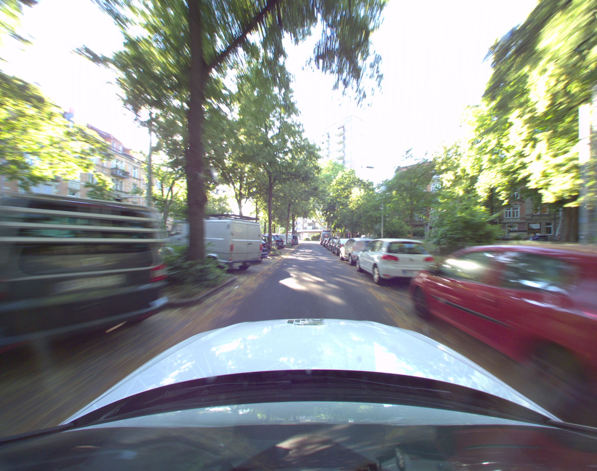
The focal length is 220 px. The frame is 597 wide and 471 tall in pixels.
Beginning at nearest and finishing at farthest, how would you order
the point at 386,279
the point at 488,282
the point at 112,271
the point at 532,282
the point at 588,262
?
the point at 588,262 < the point at 532,282 < the point at 488,282 < the point at 112,271 < the point at 386,279

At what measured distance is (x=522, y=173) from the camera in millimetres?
16758

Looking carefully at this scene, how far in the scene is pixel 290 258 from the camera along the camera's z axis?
15.2 metres

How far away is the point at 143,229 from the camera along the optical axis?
321 centimetres

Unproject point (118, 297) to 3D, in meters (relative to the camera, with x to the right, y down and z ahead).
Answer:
(-2.46, 0.83, 2.99)

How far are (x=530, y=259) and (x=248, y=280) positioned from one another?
22.7 ft

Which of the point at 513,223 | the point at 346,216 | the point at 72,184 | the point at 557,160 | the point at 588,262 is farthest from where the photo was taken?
the point at 513,223

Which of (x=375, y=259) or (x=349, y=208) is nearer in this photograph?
(x=375, y=259)

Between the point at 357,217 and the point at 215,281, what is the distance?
2428cm

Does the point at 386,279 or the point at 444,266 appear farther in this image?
the point at 386,279

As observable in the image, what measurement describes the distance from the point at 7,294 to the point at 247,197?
88.3 ft

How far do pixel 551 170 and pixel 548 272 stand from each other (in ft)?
55.1

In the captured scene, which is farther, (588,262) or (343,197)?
(343,197)

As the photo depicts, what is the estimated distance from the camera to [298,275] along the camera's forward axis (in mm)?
8430

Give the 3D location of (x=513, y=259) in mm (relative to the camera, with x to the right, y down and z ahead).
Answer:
(2420, 283, 2571)

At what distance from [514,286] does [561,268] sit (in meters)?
0.44

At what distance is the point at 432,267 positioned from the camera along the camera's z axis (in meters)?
3.84

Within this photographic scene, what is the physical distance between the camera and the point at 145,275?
321 centimetres

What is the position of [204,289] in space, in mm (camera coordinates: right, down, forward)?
(-2397, 1328, 5468)

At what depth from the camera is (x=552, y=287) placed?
2.08 metres

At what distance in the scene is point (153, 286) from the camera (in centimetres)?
336

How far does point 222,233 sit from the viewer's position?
333 inches

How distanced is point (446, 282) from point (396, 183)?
11.1m
